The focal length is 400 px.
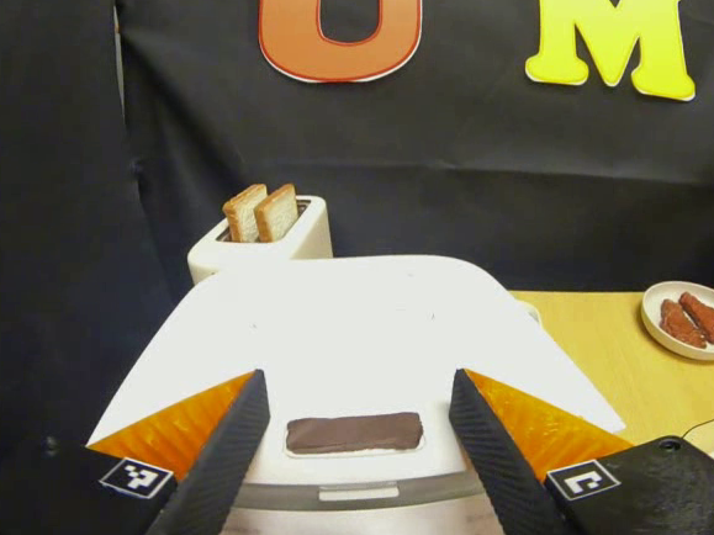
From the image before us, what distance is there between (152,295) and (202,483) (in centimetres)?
75.0

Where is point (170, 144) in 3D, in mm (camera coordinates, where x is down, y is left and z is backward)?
(-245, 348, -635)

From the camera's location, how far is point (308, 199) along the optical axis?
0.539 m

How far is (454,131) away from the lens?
579mm

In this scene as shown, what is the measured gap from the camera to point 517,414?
10.9 centimetres

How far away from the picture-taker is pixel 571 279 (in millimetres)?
670

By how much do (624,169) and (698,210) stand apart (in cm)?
20.8

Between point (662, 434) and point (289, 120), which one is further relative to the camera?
point (289, 120)

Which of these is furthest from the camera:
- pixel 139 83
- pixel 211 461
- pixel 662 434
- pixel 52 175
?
pixel 139 83

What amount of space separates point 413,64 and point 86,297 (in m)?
0.724

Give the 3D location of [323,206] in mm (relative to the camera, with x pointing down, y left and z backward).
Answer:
(-94, 46, -528)

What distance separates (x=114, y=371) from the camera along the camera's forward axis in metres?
0.662

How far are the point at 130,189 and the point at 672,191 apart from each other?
1003mm

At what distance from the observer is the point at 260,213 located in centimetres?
39.8

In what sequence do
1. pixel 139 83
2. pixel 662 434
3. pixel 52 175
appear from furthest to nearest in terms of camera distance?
1. pixel 139 83
2. pixel 52 175
3. pixel 662 434

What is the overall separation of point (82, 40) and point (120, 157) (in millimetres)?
258

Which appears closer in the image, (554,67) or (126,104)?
(554,67)

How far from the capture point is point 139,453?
8.1 centimetres

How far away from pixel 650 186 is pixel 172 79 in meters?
0.885

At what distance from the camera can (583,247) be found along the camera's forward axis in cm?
63.3

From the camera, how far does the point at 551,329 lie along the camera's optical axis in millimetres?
487

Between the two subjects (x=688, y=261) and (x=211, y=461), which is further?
(x=688, y=261)

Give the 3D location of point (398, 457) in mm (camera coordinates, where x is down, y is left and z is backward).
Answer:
(78, -14, -126)
